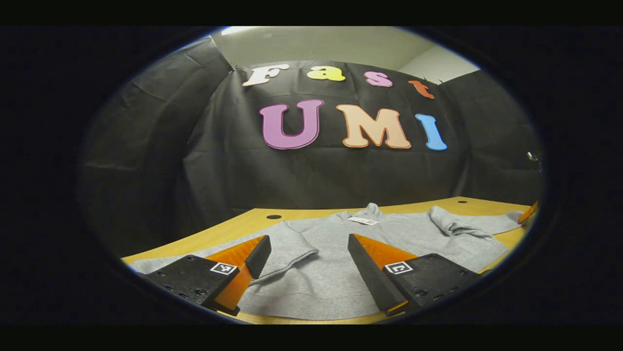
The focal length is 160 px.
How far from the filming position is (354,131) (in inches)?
24.51

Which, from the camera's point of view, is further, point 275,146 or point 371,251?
point 275,146

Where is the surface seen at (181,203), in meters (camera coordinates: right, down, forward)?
(-0.655, 0.137, 0.572)

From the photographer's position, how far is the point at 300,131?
0.622 meters

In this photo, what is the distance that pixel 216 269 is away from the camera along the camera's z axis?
0.062 meters

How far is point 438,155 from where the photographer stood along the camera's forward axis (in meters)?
0.601

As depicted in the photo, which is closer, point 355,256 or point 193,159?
point 355,256

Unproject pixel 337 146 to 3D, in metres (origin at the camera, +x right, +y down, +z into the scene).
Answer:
(0.109, -0.156, 0.628)

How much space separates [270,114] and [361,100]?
43.4 centimetres

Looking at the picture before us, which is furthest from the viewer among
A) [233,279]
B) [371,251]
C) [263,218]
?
[263,218]

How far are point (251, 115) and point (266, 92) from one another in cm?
15.6

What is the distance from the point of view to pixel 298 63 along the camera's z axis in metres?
0.630

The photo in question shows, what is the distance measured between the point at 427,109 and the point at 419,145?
0.312m

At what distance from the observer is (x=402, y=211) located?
1.820 feet

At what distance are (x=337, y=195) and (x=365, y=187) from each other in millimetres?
130

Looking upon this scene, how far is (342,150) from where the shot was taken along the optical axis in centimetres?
63.3

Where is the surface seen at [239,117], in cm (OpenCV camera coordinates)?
(-34.3, -33.6, 62.9)

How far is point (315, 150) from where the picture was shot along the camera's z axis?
631mm

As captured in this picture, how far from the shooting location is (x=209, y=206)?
62.7 centimetres

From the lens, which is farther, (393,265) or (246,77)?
(246,77)

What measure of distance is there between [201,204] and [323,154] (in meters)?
0.644

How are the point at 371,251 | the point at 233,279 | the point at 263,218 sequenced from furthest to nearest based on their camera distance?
the point at 263,218
the point at 371,251
the point at 233,279

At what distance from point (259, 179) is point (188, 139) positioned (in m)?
0.470
